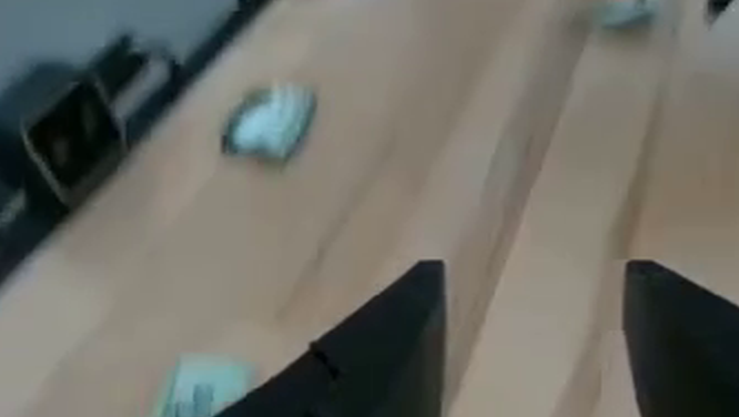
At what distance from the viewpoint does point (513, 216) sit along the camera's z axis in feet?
0.990

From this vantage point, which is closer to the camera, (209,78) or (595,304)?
(595,304)

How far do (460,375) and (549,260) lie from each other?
63mm

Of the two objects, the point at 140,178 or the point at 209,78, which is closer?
the point at 140,178

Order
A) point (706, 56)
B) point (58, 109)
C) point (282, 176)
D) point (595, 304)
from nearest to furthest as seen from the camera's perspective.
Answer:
point (595, 304) < point (58, 109) < point (282, 176) < point (706, 56)

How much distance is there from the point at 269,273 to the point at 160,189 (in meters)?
0.075

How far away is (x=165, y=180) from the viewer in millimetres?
339

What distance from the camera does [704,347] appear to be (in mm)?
73

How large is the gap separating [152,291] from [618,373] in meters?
0.181

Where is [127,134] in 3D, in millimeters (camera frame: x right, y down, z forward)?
(-115, -36, 361)

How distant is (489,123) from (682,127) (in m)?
0.094

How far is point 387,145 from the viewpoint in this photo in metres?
0.341

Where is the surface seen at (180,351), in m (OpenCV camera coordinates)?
(-0.068, 0.052, 0.276)

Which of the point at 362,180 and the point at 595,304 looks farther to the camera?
the point at 362,180

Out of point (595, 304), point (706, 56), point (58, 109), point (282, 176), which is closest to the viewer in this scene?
point (595, 304)

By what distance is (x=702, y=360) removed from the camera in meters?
0.074

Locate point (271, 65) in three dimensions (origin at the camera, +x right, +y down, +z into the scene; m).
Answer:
(-0.052, -0.078, 0.396)

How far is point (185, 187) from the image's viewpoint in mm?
336

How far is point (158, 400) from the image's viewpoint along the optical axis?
26.3 cm

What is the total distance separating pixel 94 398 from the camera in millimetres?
267

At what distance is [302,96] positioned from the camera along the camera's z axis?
360 millimetres

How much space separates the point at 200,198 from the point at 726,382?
0.283 m

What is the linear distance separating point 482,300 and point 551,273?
3.1 cm
